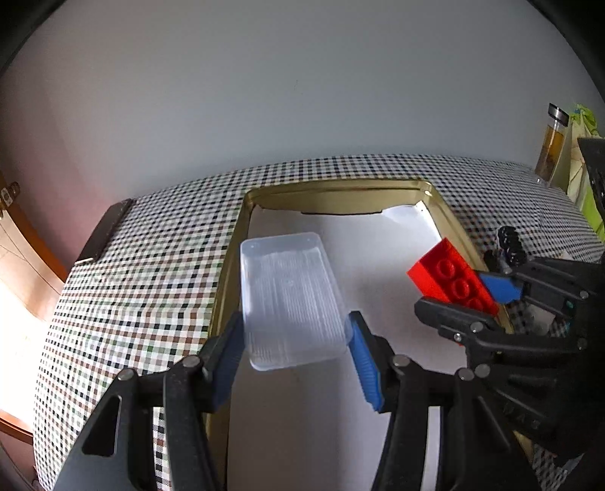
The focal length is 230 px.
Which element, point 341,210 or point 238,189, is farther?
point 238,189

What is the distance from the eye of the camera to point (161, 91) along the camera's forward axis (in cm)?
24.7

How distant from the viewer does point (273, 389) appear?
0.136m

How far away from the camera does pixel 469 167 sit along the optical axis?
1.034ft

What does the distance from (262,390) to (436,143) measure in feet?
1.520

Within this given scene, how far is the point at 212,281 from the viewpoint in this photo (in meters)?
0.211

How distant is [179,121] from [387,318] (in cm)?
39.7

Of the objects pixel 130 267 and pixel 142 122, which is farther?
pixel 142 122

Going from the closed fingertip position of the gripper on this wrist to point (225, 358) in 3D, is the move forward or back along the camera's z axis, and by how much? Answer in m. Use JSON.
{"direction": "back", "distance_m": 0.050}

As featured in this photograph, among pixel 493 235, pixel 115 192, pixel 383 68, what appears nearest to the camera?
pixel 493 235

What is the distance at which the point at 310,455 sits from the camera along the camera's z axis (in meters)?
0.104

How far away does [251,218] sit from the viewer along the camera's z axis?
21.8 centimetres

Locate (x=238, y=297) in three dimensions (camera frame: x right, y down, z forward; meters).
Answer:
(-0.042, 0.029, 0.163)

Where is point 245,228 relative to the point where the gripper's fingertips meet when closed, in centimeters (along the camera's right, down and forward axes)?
(-4.5, -6.1, 7.1)

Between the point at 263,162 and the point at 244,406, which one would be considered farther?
the point at 263,162

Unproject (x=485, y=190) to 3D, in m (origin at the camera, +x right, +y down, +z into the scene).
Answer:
(0.307, -0.110, 0.268)

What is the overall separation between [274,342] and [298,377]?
0.059 meters

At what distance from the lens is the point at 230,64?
0.780 ft

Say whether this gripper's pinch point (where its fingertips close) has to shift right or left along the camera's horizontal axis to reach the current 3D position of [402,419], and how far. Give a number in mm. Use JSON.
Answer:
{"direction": "right", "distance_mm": 30}

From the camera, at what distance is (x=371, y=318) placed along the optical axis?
0.164m

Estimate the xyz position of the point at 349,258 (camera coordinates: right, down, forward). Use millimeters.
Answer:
(48, 0, 203)

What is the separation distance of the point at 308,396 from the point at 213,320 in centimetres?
7.9

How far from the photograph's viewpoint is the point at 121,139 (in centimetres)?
29.0

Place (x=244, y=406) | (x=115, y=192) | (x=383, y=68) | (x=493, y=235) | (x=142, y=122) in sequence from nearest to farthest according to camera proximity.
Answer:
(x=244, y=406) < (x=493, y=235) < (x=383, y=68) < (x=142, y=122) < (x=115, y=192)

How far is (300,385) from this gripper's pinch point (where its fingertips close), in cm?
5.1

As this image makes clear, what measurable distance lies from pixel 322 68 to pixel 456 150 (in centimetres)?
30.1

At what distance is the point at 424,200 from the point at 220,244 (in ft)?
0.741
